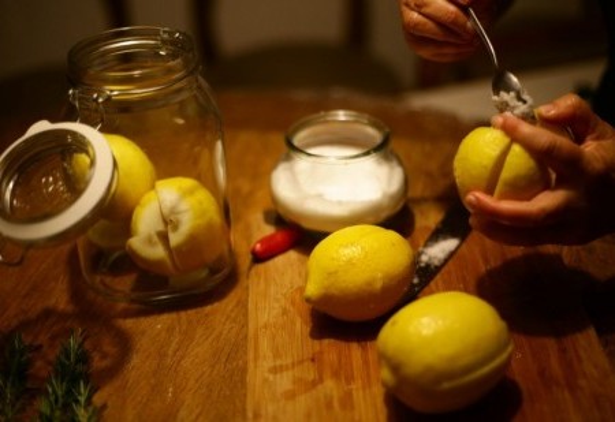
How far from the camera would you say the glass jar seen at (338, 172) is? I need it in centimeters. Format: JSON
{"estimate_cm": 72.4}
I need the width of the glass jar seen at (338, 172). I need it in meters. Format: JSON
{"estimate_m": 0.103}
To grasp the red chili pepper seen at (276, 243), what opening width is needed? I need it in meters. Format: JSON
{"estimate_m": 0.017}
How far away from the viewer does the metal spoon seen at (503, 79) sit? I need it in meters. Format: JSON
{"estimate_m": 0.669}
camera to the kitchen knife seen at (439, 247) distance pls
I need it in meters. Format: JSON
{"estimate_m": 0.711}
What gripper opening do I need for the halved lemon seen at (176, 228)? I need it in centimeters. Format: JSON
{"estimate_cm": 6.8}
